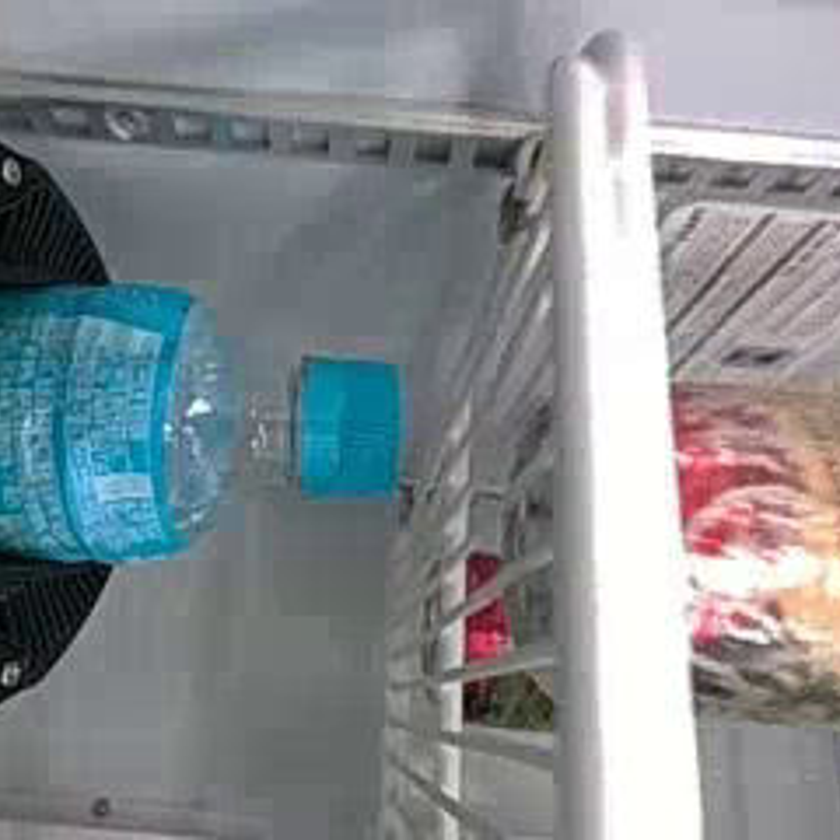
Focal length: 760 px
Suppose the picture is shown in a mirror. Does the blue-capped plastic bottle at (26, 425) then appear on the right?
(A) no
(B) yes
B
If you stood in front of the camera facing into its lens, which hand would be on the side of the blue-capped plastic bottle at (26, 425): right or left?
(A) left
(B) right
B
